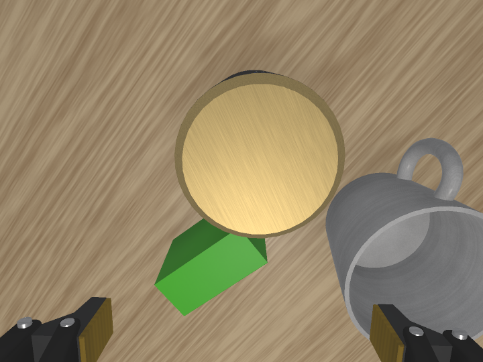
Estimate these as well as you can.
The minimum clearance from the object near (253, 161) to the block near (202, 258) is 17 mm.
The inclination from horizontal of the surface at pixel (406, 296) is 85°.
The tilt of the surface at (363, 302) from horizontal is 85°.
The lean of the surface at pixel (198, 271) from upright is 90°.
